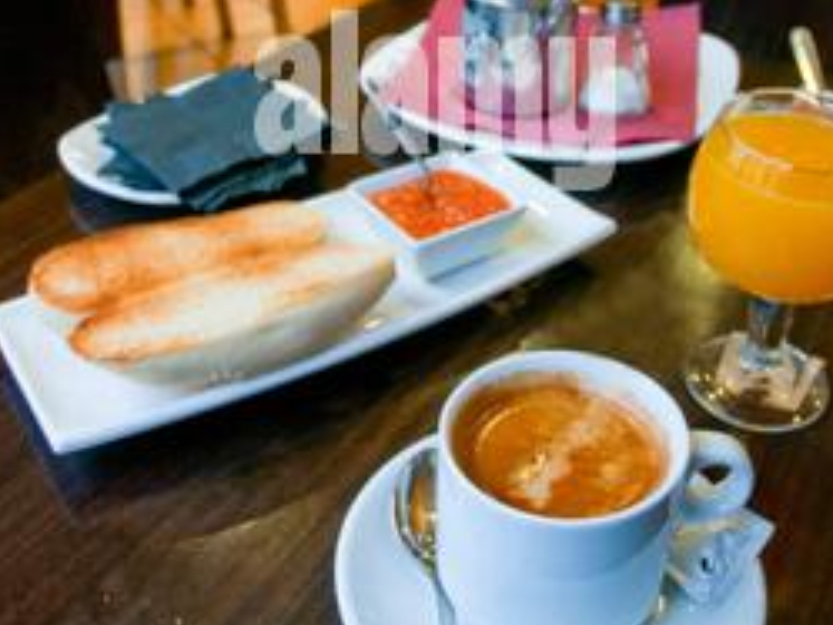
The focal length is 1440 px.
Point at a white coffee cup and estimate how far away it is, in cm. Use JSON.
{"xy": [577, 553], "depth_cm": 47.2}
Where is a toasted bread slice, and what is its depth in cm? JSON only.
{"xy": [235, 315], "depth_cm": 61.0}
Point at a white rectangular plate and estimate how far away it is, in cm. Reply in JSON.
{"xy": [403, 309], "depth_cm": 67.7}
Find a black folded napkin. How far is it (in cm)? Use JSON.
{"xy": [212, 142], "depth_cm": 77.0}
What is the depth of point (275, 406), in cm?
62.9
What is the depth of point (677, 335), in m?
0.685
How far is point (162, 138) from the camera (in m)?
0.771
